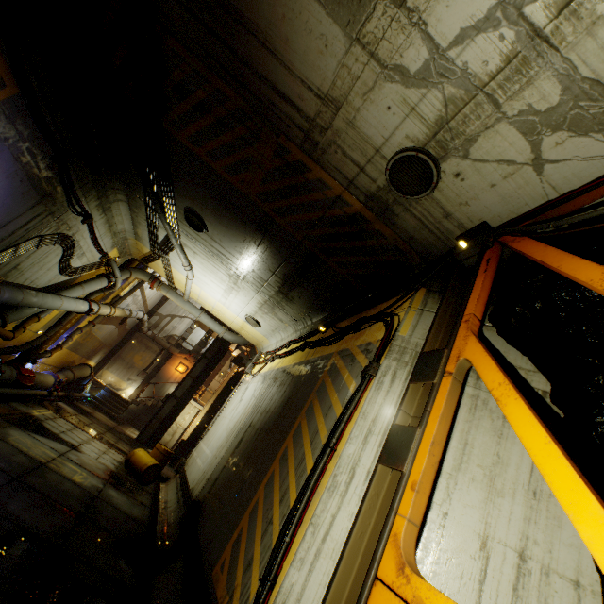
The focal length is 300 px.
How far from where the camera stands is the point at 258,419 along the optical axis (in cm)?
839

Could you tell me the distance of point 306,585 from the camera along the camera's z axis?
3.33 meters

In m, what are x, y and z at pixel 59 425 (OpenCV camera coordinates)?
(-8.89, 4.52, 11.09)

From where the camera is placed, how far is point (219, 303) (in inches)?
554

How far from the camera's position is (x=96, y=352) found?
69.3ft

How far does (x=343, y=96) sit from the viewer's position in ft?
14.3

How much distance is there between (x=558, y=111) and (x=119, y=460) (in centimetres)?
1540

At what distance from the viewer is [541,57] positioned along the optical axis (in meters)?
3.10

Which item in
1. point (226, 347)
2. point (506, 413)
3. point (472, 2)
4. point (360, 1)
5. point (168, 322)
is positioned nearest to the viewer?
point (506, 413)

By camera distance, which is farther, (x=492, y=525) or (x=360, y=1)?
(x=360, y=1)

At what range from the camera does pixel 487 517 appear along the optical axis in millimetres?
3281

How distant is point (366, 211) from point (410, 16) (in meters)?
2.78

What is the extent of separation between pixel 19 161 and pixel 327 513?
9.31 meters

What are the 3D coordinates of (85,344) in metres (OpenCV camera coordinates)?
(-13.06, 2.59, 18.20)

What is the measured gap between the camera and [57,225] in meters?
9.17

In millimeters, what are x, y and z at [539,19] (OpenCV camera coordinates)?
(2293, -2731, 2918)

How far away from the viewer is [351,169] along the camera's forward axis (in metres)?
5.20

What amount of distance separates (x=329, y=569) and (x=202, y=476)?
7.26 metres

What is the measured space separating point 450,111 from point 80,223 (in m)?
11.2

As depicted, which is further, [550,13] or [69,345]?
[69,345]

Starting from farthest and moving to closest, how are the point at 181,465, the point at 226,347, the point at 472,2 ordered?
the point at 226,347 → the point at 181,465 → the point at 472,2

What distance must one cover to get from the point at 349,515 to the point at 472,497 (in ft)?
4.65

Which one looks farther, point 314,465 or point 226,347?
point 226,347
